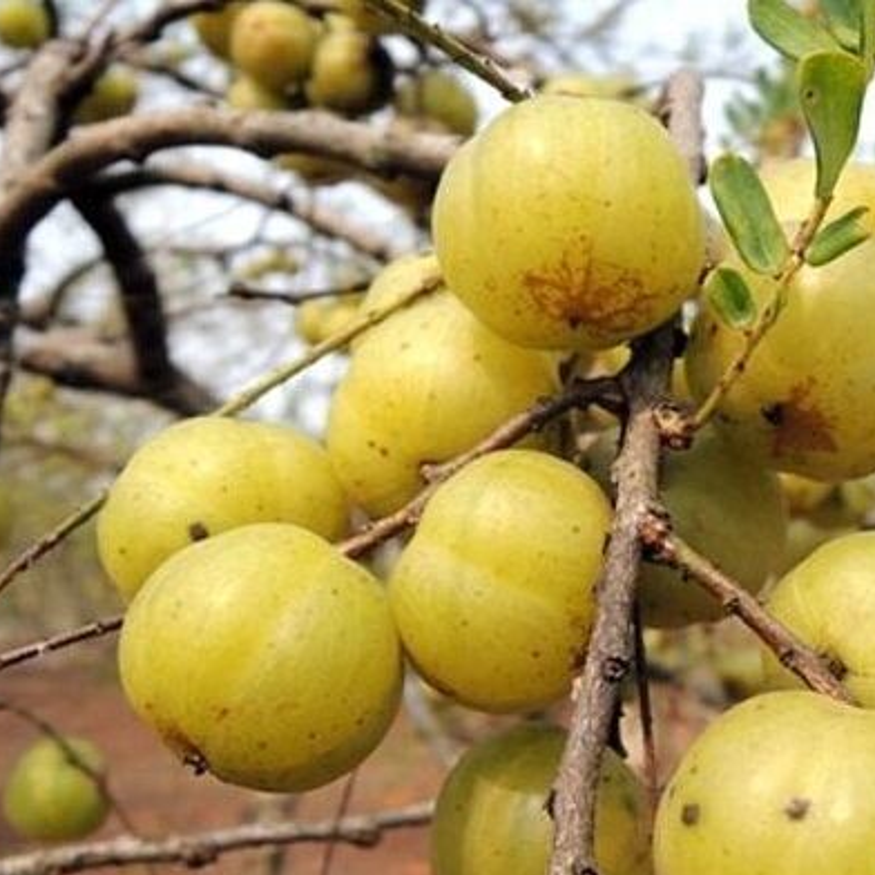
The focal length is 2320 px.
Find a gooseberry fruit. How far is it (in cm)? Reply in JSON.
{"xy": [264, 657], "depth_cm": 23.5}
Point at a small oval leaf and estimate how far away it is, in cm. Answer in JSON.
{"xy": [831, 110], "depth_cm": 22.8}
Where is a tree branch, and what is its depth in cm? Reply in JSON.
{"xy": [612, 588], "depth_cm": 21.6}
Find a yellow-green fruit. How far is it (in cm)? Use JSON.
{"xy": [824, 822], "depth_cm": 20.8}
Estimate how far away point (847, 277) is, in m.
0.251
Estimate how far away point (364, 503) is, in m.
0.273
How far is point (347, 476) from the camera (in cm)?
27.2
